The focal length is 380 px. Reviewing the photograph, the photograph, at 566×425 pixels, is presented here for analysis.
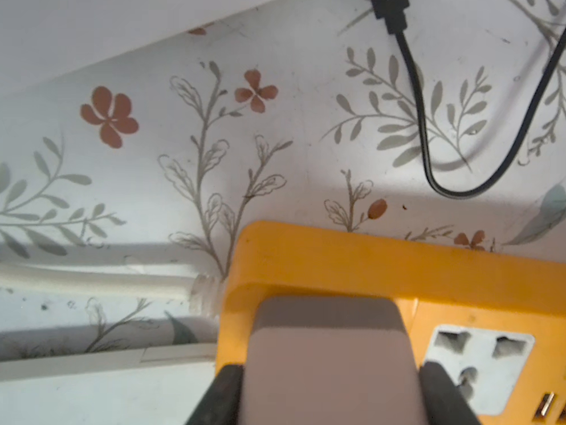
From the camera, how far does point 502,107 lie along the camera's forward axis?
105 millimetres

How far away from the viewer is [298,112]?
0.11 meters

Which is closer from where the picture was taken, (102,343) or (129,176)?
(129,176)

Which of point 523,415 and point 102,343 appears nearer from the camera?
point 523,415

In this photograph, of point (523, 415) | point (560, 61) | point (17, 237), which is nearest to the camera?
point (560, 61)

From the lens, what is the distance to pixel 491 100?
10.4 cm

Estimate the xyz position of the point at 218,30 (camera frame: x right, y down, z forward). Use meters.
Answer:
(-0.017, -0.047, 0.104)

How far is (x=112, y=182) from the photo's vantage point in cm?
12.9

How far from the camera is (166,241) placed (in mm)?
137

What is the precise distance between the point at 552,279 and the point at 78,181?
0.15 m

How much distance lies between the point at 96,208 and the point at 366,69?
9.4 centimetres

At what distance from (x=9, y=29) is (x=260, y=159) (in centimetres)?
6.7

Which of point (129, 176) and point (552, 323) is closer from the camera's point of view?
point (552, 323)

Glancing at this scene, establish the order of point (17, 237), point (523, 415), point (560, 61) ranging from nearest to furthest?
point (560, 61), point (523, 415), point (17, 237)

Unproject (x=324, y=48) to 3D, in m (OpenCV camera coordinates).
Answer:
(0.012, -0.043, 0.103)

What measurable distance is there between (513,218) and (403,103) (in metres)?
0.06

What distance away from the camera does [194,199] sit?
12.9cm

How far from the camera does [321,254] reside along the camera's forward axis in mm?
116

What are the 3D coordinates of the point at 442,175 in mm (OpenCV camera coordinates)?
(51, -11, 117)

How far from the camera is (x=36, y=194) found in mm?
133

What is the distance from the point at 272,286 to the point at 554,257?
3.99 inches

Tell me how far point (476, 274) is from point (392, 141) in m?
0.05

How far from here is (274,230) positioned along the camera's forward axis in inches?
4.90
